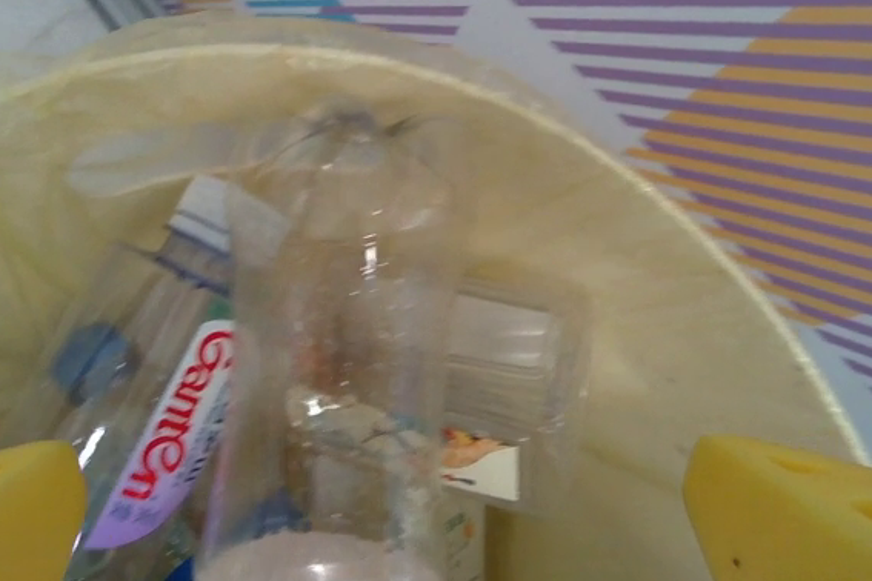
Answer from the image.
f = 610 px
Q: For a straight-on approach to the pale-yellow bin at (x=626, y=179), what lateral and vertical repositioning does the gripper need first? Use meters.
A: 0.062 m right and 0.020 m up
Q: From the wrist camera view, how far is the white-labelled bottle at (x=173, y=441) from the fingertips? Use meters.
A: 0.086 m
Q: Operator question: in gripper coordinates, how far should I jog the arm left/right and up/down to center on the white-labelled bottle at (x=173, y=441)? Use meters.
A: 0.054 m left and 0.044 m down
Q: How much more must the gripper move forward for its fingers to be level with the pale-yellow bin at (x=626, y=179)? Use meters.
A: 0.075 m
